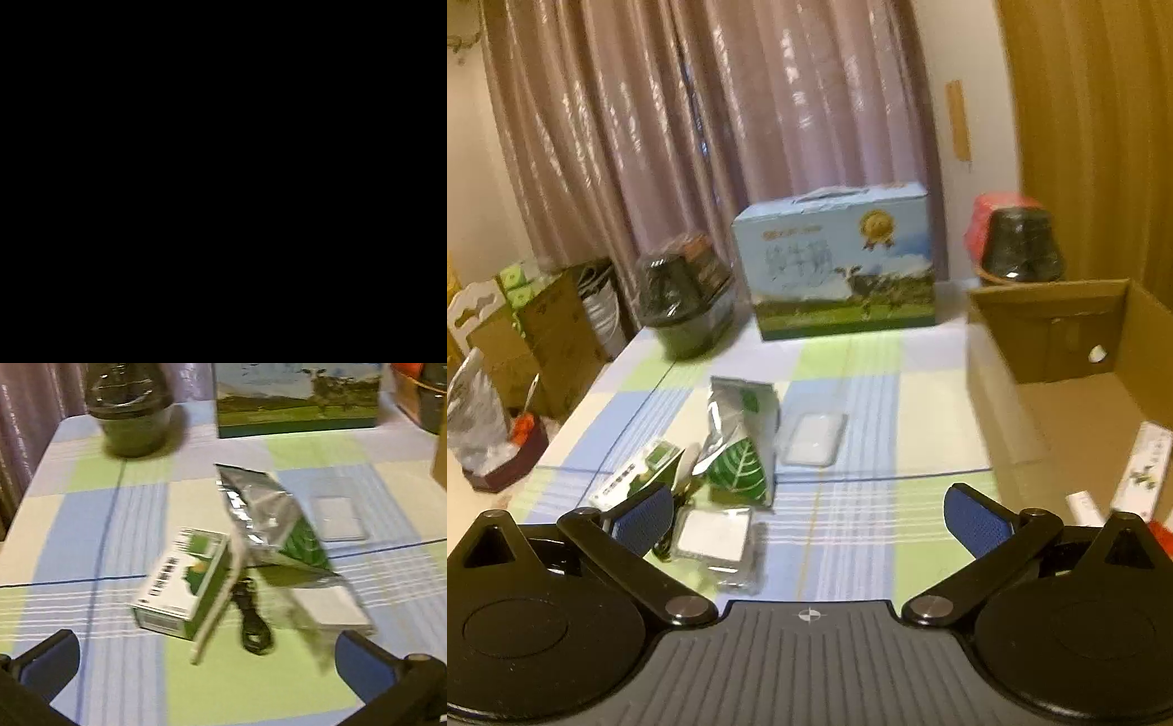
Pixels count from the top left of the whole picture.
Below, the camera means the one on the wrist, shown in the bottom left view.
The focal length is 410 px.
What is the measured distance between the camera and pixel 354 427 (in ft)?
2.11

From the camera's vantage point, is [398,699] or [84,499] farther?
[84,499]

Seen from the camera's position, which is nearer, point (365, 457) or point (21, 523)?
point (21, 523)

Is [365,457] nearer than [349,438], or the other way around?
[365,457]

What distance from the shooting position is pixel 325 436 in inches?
24.66

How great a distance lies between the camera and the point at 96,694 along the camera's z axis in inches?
12.09

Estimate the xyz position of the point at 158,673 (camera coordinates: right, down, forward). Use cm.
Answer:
(-5.3, 10.7, 32.3)

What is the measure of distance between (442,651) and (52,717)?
0.34 meters

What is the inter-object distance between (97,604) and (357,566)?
265 mm

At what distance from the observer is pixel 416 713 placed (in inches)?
2.94

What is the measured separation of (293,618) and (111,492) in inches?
11.90

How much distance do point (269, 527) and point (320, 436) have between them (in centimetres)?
29.0

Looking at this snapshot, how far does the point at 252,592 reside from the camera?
379 mm

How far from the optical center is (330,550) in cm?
42.9

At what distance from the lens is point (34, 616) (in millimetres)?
371

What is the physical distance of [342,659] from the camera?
0.12m

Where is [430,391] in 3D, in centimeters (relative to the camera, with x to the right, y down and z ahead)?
(34.2, -24.9, 57.6)
